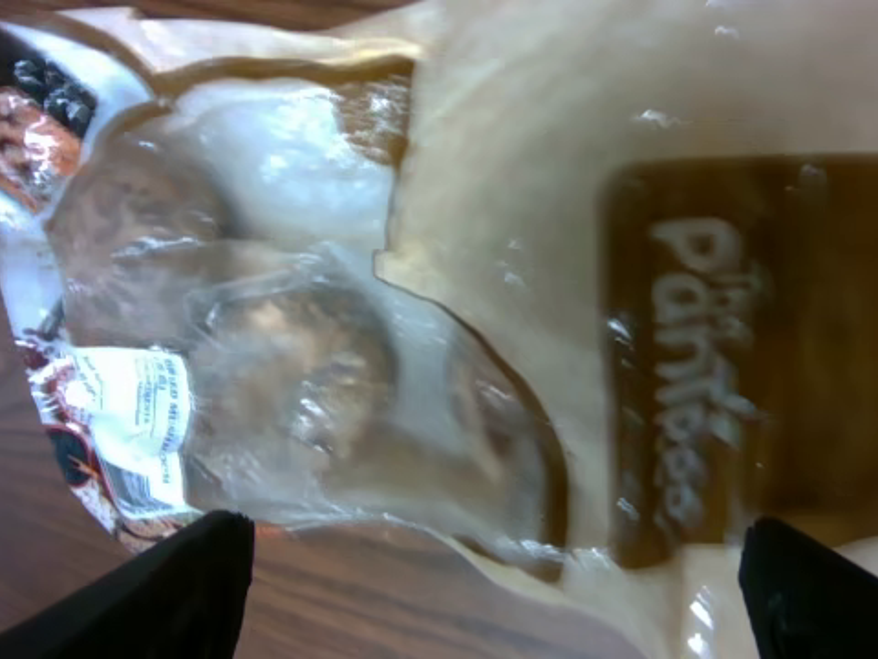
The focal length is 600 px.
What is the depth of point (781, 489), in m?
0.119
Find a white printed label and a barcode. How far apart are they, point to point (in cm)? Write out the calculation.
White printed label: at (125, 392), depth ≈ 14.4 cm
Barcode: at (141, 506), depth ≈ 15.3 cm
Offset across the image ≈ 3.0 cm
Depth offset = 15.3 − 14.4 = 0.9 cm
Straight-line distance = √(offset across the image² + depth offset²) = √(3.0² + 0.9²) = 3.1 cm
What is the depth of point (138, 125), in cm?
13.5
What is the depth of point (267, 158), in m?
0.129
